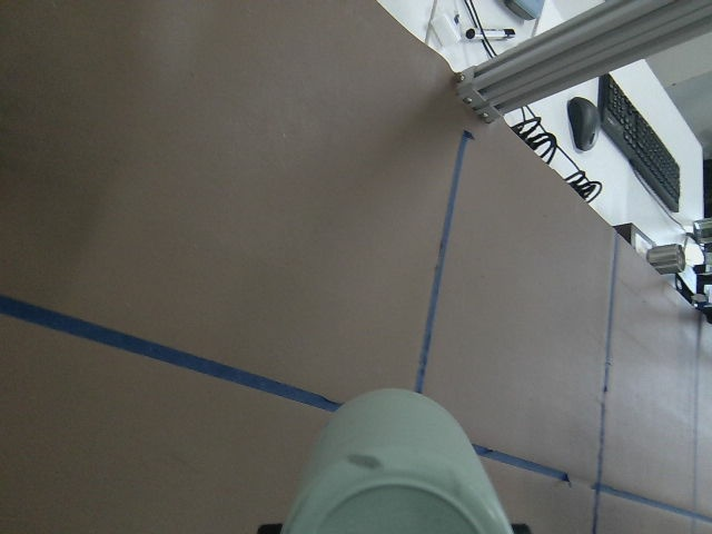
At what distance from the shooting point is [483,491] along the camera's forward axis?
0.498 ft

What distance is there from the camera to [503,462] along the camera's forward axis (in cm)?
57.7

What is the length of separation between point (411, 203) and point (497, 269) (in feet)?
0.515

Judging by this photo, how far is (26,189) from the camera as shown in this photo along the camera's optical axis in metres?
0.305

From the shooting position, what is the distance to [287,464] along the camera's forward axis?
0.396 m

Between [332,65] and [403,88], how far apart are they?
0.313 ft

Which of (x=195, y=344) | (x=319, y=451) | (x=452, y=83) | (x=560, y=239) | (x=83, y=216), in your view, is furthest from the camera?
(x=560, y=239)

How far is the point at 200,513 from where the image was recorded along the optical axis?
1.141 feet

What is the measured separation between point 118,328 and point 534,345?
1.623ft

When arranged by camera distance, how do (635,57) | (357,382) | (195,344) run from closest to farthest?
(195,344)
(357,382)
(635,57)

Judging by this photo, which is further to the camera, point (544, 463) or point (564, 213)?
point (564, 213)

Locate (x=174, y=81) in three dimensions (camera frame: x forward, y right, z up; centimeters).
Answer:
(37.6, -13.2, 13.7)

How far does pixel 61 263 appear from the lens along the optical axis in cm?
31.2

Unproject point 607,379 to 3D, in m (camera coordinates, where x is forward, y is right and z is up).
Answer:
(0.772, 0.375, -0.164)

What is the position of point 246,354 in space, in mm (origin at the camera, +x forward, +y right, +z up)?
(385, -82, -63)

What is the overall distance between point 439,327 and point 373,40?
30.0cm

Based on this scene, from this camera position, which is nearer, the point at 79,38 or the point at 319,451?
the point at 319,451

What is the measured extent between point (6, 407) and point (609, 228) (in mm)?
828

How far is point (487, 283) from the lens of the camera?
0.598m

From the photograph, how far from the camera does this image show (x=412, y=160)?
21.17 inches

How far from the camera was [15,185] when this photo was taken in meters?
0.301

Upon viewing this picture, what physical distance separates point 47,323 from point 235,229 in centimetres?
14.1

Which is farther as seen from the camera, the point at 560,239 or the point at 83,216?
the point at 560,239
